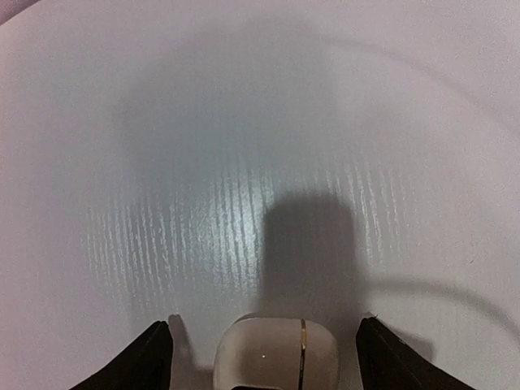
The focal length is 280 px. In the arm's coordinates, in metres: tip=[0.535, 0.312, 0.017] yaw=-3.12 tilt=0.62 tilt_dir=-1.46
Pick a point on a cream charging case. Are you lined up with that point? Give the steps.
Cream charging case: at (282, 353)
Going straight down, the gripper lands at: (264, 337)
Gap right in the image: about 0.006 m
Gap up in the image: about 0.000 m
Image right, in the arm's axes = (cos(yaw), sin(yaw)) = (cos(-3.12), sin(-3.12)) = (-1.000, -0.022)
Image up, in the arm's axes = (-sin(yaw), cos(yaw)) = (0.022, -1.000)
Move = gap right * image right + gap up * image up = 0.006 * (-1.000, -0.022) + 0.000 * (0.022, -1.000) = (-0.006, 0.000) m
Target = tip + move = (0.535, 0.312) + (-0.006, 0.000) = (0.529, 0.312) m
Length of the move = sqrt((-0.006)^2 + 0.000^2) = 0.006 m
Lined up (within 0.02 m)? 0.006 < 0.02, so yes
